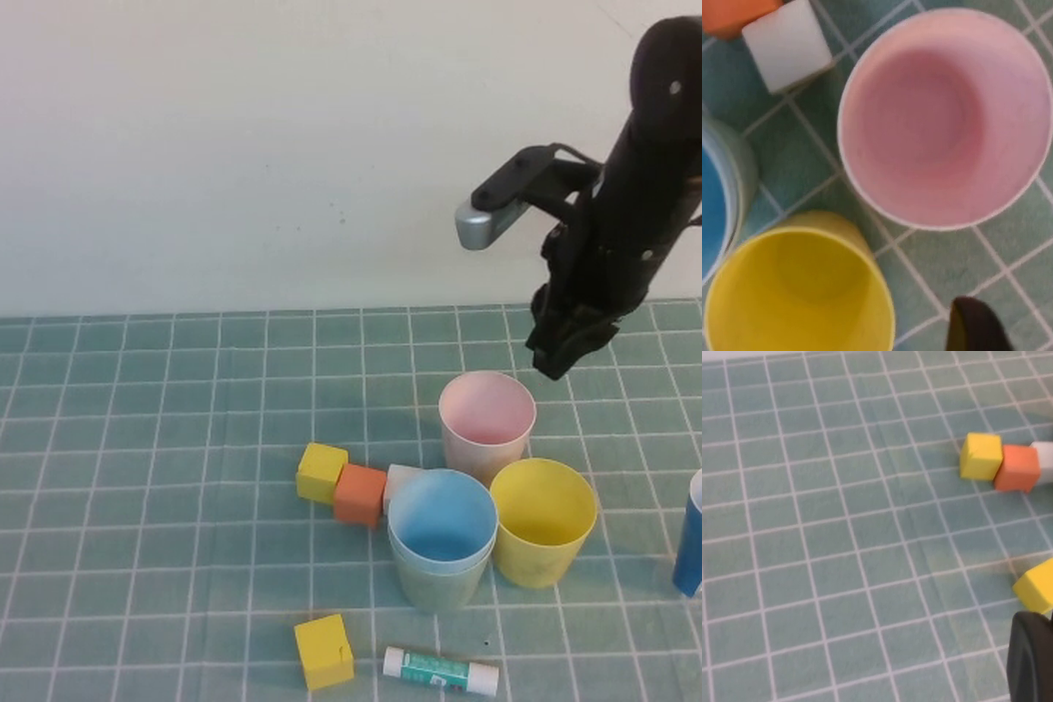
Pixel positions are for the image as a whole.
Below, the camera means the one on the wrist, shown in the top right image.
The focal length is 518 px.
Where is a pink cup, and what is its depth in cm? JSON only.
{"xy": [946, 116], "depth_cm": 25.7}
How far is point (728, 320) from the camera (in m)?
0.227
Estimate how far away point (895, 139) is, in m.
0.262
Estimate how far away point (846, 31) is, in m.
0.261
